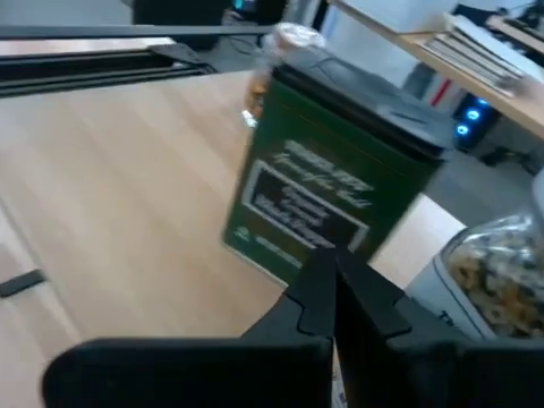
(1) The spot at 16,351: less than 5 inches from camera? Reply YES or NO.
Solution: NO.
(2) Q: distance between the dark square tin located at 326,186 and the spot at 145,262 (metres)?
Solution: 0.079 metres.
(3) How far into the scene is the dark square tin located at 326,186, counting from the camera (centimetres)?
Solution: 11.9 centimetres.
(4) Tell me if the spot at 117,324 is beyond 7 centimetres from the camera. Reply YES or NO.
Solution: YES.
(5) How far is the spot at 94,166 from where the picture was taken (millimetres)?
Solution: 178 millimetres.
